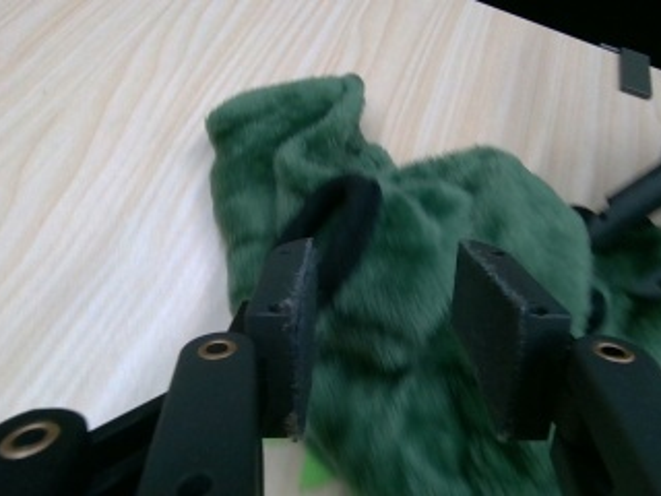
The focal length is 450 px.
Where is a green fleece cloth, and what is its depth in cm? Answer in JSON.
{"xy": [399, 430], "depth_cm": 14.5}
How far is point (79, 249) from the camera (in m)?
0.19
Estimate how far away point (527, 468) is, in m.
0.13
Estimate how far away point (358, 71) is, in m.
0.26
